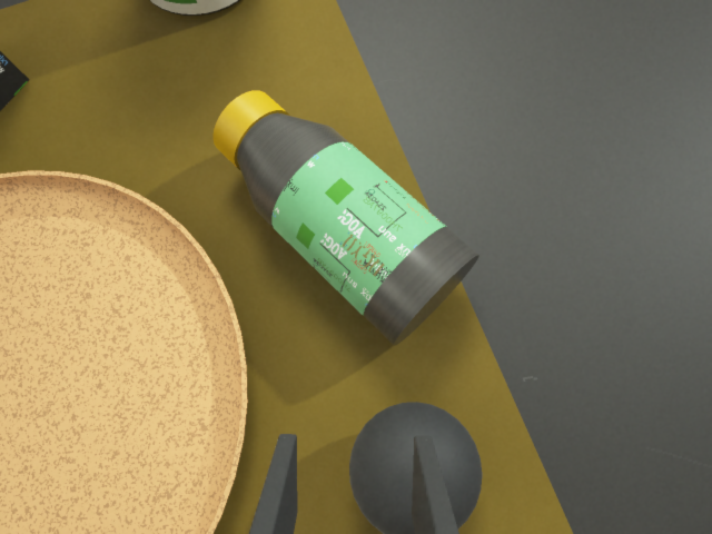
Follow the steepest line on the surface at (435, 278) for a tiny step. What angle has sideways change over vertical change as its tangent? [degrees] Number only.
90
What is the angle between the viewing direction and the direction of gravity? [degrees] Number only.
17
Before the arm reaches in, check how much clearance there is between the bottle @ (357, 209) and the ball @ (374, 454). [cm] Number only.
2.0
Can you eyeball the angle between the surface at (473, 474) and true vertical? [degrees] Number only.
35
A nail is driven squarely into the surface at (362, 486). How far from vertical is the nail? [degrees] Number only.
56
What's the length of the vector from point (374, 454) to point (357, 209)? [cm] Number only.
7.8
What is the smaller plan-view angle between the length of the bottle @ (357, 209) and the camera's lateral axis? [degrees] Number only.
45
